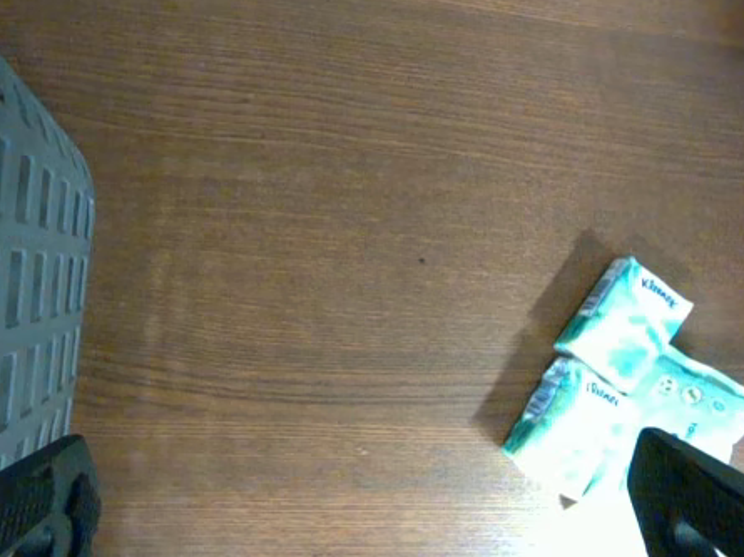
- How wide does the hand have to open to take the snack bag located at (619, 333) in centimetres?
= 5.7
